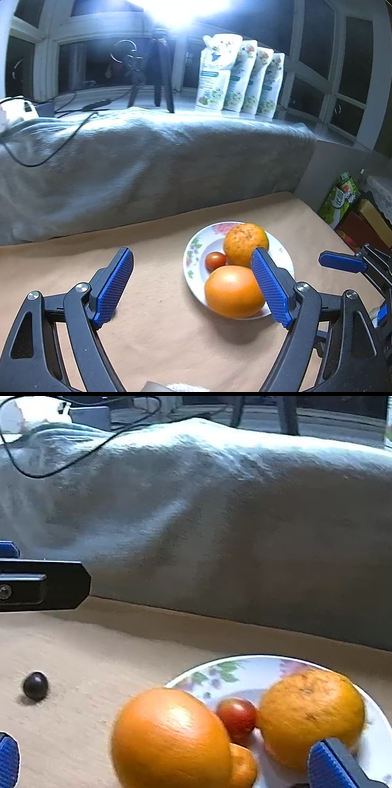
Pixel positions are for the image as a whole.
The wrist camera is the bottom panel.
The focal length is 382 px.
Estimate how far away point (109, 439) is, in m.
0.342
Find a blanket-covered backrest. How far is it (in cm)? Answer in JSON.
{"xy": [282, 522], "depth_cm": 29.4}
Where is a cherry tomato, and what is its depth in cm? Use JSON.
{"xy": [237, 715], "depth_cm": 26.3}
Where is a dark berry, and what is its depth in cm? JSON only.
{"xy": [35, 686], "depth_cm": 32.4}
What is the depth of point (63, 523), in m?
0.390
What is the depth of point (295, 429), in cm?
34.1
